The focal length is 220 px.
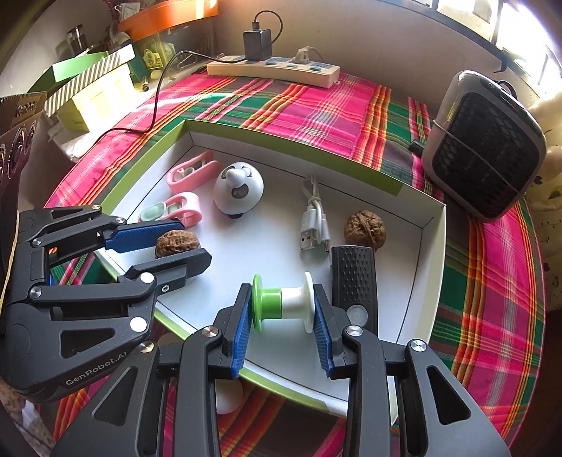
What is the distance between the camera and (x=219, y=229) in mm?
155

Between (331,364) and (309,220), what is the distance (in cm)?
9.5

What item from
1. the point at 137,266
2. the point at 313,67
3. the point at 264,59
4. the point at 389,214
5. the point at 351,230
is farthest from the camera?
the point at 264,59

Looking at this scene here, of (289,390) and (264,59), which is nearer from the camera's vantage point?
(289,390)

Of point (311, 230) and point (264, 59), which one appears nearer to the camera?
point (311, 230)

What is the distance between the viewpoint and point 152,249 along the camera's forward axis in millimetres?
148

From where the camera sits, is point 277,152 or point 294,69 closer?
point 277,152

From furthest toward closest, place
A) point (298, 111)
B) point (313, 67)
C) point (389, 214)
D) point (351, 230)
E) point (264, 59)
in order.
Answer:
point (264, 59) → point (313, 67) → point (298, 111) → point (389, 214) → point (351, 230)

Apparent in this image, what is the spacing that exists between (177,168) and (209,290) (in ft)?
0.349

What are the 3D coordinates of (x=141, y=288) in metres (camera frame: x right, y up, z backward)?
(-0.064, -0.025, -0.084)

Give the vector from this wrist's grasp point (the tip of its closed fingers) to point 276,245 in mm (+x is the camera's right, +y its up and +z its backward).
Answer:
(-3, 30, -19)

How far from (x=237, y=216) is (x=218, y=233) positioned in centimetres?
1.9

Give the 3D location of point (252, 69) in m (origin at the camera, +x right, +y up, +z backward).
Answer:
(-0.048, 0.295, -0.298)

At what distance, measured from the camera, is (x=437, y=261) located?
0.357ft

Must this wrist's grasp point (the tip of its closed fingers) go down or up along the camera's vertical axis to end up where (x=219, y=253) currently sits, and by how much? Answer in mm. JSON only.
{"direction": "up", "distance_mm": 24}

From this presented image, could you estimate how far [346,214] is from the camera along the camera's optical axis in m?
0.159

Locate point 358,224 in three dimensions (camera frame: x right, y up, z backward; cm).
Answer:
(5.0, 0.8, -13.2)

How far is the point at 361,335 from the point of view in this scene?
2.90 inches

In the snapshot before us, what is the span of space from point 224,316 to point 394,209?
14.1 centimetres

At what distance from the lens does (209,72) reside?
0.329 metres

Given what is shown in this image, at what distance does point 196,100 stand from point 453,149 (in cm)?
34.1

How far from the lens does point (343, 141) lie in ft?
0.680

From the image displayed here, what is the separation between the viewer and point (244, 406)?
0.099 m

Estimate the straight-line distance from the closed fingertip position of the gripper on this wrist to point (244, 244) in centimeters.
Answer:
4.5

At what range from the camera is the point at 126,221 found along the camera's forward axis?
0.117 metres

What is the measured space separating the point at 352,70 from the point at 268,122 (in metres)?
0.315

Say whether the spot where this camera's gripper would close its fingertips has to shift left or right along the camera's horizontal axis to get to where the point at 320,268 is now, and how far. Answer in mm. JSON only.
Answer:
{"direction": "right", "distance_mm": 26}
